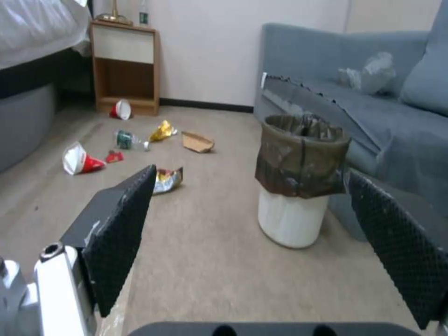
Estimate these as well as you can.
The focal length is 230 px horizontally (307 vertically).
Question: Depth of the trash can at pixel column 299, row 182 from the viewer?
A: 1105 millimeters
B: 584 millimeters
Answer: B: 584 millimeters

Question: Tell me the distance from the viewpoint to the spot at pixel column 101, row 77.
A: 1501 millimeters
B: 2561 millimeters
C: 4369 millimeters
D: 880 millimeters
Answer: A: 1501 millimeters

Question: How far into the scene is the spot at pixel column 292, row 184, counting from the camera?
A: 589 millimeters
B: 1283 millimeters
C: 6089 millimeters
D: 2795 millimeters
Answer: A: 589 millimeters

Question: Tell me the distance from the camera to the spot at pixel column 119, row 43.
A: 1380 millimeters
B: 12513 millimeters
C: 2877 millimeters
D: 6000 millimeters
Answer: A: 1380 millimeters

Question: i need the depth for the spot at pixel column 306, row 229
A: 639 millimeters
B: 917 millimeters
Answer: A: 639 millimeters

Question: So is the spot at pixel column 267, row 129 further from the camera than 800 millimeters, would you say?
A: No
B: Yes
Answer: A: No

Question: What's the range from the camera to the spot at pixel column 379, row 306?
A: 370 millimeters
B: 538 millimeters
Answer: B: 538 millimeters

